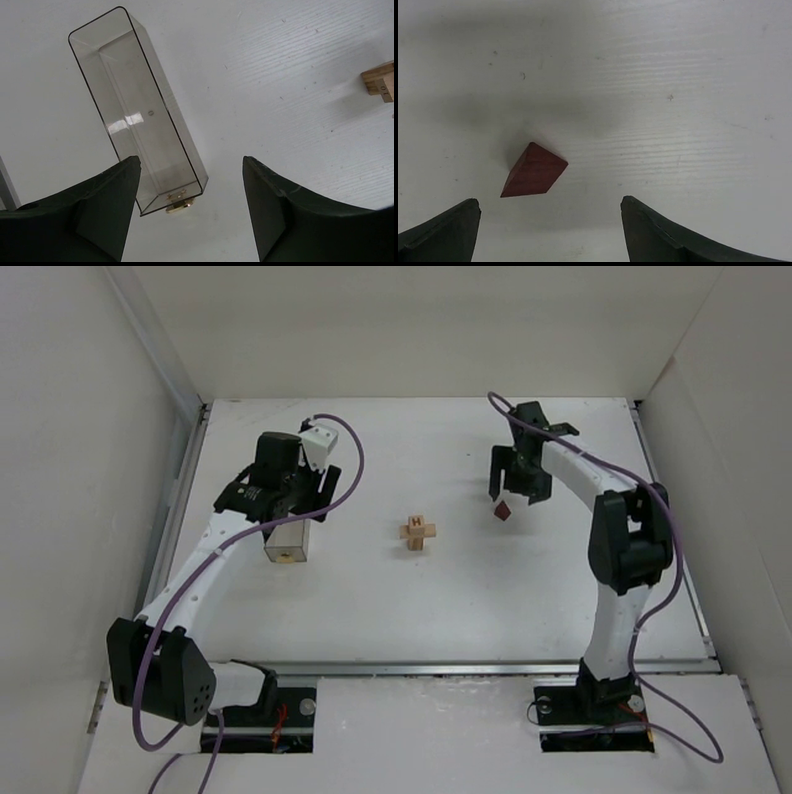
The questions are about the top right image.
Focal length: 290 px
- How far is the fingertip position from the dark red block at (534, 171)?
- 0.035 metres away.
